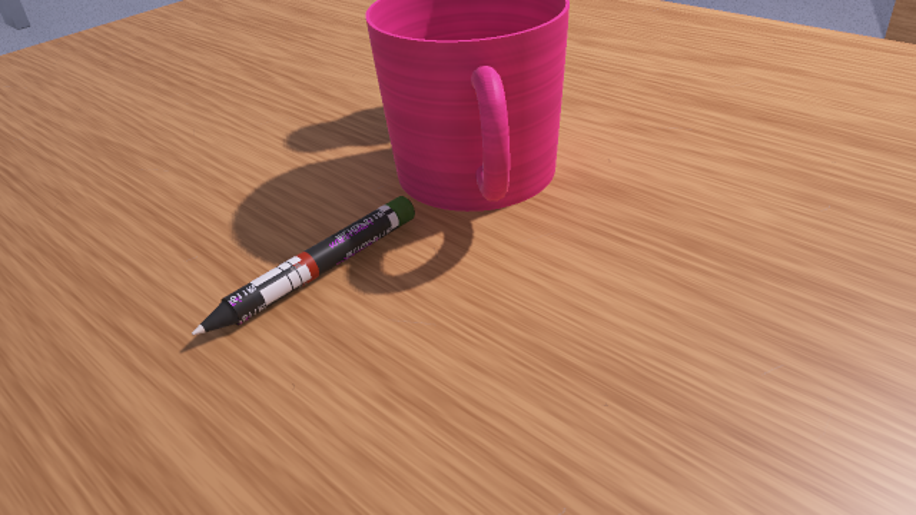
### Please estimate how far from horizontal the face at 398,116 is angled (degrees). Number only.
86

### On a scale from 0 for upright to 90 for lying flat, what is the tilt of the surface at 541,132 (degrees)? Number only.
4

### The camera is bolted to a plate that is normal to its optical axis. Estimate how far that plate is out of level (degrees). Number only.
54

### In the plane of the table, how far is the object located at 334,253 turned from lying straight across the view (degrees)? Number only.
47

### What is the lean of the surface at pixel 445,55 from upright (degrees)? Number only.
3

